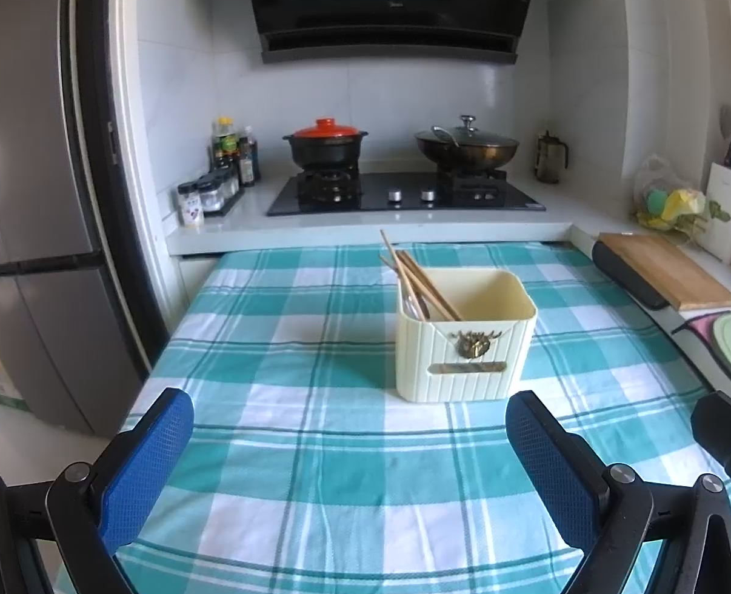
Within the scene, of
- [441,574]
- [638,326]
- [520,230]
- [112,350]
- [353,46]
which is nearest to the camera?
[441,574]

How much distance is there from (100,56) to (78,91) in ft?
0.327

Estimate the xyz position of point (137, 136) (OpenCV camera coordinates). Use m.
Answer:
(-0.496, -0.349, 0.652)

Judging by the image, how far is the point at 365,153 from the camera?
130.0 centimetres

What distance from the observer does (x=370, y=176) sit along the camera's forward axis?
48.34 inches

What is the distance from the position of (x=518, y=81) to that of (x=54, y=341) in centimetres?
188.8

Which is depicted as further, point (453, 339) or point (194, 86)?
point (194, 86)

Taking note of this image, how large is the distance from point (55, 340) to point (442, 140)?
4.437 feet

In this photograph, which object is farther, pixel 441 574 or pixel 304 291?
pixel 304 291

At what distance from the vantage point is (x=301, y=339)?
1.881 feet

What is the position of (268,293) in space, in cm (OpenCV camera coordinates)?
(-18.4, -0.7, 69.5)

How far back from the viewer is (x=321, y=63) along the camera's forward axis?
1125mm

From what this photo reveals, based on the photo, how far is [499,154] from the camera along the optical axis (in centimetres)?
96.7

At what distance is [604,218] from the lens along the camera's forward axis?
879mm

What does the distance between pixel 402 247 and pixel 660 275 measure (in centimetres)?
57.0

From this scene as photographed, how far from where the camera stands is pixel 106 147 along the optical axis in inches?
24.72

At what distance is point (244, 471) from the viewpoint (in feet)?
1.196
